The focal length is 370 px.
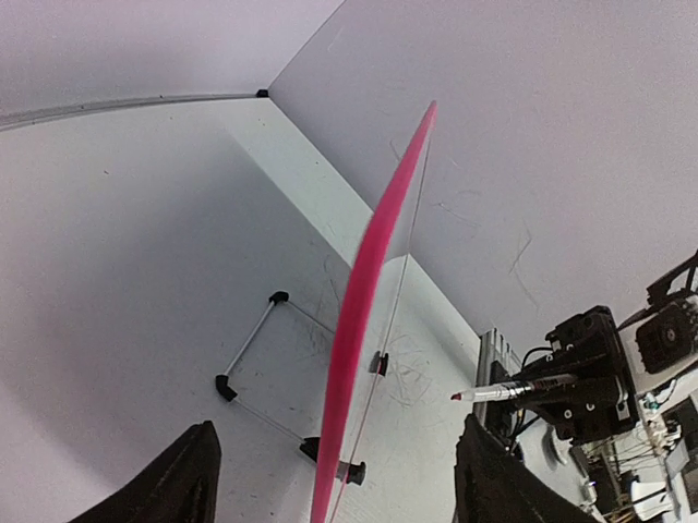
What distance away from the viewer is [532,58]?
0.565 meters

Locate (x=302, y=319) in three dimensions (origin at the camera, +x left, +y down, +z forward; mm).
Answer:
(44, 78, 439)

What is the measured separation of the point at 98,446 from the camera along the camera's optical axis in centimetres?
20.6

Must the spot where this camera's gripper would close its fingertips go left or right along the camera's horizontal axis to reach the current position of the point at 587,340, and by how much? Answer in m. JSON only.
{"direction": "right", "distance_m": 0.186}

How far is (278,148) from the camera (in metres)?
0.639

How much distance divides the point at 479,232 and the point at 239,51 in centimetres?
58.2

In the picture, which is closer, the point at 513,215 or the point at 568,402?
the point at 568,402

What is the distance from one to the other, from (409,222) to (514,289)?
0.887 feet

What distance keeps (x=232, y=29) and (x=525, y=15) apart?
1.739ft

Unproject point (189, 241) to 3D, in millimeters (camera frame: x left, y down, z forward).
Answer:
(165, -15, 385)

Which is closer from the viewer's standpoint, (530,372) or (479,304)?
(530,372)

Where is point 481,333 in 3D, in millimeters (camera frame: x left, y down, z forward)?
(-326, 182, 802)

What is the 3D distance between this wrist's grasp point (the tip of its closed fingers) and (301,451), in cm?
27.3

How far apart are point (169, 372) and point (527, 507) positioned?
11.75 inches

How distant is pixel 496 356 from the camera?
0.736 metres

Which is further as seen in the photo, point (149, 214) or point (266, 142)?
point (266, 142)

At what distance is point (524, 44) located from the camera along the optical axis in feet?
1.843

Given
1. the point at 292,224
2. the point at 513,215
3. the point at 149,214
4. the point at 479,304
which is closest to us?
the point at 149,214

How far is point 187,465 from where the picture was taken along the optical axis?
73 millimetres

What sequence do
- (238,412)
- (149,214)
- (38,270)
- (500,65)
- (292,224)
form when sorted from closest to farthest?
(38,270)
(238,412)
(149,214)
(292,224)
(500,65)

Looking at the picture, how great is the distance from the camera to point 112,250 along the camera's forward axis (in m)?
0.308

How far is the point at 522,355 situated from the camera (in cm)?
78.0

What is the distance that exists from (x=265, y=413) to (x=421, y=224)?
0.547m

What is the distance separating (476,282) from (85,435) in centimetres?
74.0

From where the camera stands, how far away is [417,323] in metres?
0.622

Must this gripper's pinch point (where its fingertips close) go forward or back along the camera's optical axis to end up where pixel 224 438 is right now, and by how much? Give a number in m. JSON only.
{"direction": "forward", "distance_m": 0.189}

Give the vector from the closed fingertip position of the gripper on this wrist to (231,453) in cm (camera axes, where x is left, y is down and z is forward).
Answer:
(9.3, 11.8, 18.4)
